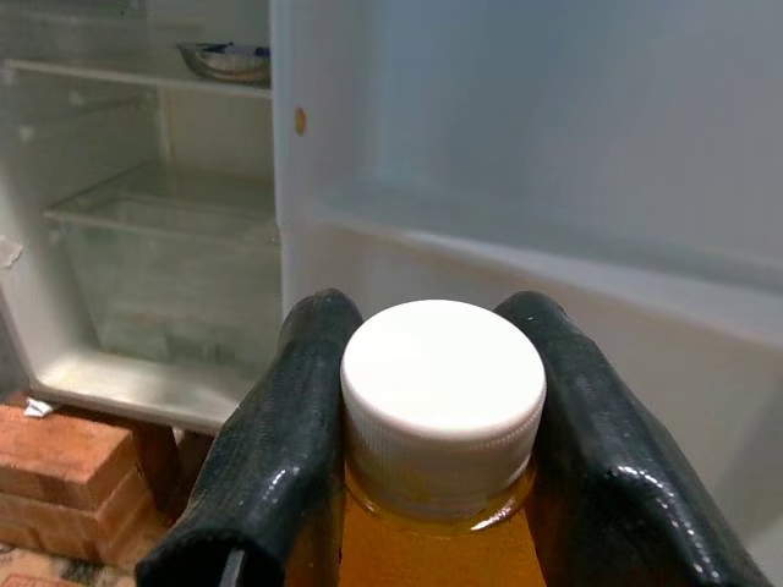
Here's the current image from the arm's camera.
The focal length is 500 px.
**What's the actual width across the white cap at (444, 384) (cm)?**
2.5 cm.

